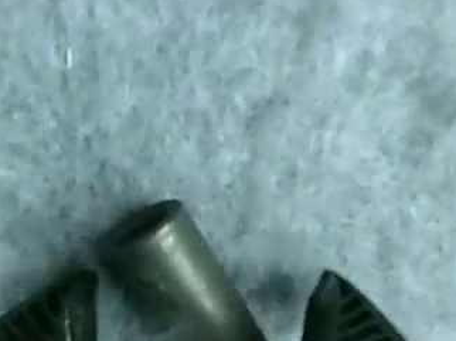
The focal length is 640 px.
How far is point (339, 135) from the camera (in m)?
0.124
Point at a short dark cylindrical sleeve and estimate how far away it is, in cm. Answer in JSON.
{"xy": [179, 293], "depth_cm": 10.9}
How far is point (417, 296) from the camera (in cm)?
13.0
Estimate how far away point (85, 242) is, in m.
0.122
